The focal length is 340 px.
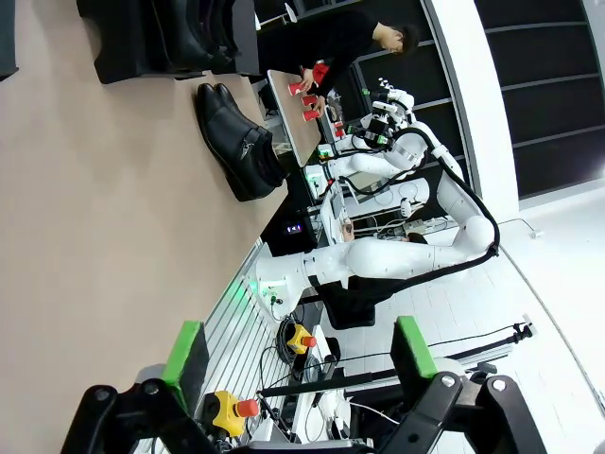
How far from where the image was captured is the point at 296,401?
1004 mm

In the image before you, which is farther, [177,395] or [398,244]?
[398,244]

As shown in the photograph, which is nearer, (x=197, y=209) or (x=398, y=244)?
(x=197, y=209)

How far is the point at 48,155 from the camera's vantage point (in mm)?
287

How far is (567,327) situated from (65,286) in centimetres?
357.8

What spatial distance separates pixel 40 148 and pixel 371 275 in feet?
2.740

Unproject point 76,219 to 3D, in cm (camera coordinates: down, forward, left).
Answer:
(-1.3, 31.5, 24.4)

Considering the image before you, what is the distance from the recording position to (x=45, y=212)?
276 millimetres

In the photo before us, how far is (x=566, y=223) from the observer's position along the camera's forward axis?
365.6 centimetres

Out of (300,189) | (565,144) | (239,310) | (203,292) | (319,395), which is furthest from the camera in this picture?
(565,144)

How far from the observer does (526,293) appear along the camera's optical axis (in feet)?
10.087

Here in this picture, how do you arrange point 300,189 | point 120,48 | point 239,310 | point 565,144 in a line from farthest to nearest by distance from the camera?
point 565,144 → point 300,189 → point 239,310 → point 120,48

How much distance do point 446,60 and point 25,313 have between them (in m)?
4.911

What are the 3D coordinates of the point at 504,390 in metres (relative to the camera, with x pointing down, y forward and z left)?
(0.050, 0.087, -0.064)

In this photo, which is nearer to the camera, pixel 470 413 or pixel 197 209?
pixel 470 413

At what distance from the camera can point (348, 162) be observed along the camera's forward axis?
2.086m

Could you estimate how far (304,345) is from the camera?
1.106 m

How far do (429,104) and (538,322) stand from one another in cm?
320.4

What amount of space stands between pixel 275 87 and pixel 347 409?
5.823 feet

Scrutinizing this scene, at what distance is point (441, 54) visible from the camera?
395.3 cm

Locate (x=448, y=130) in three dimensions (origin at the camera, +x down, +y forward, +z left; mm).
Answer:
(-1473, 4490, -2113)

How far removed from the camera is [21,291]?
230 millimetres

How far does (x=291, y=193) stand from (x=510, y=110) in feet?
12.121
